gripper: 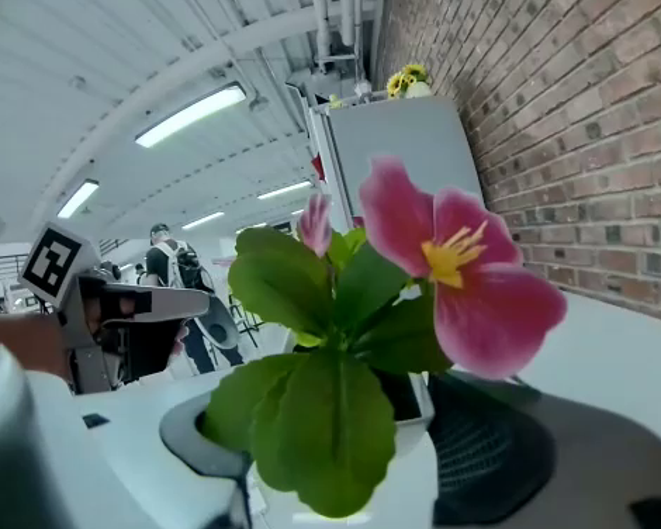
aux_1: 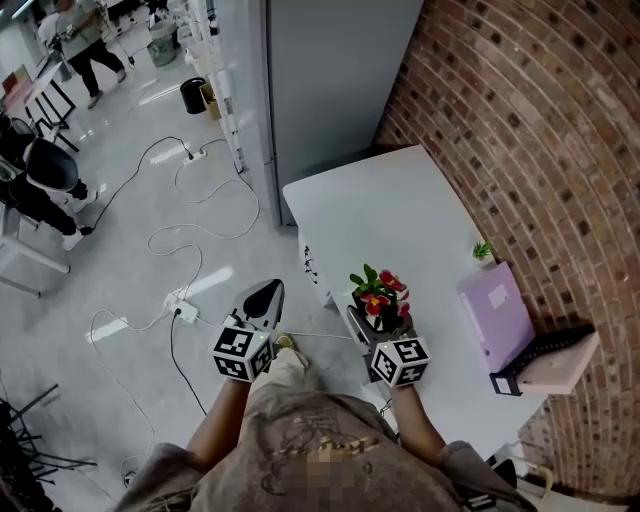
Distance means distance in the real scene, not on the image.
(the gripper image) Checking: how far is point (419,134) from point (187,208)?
5.50 metres
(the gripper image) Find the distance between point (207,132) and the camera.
2.47 metres
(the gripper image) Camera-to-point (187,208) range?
4.59 metres
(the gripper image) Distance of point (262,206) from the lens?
4.83 metres
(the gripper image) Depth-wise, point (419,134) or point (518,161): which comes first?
Point (518,161)
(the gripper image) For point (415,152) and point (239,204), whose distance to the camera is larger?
Point (239,204)
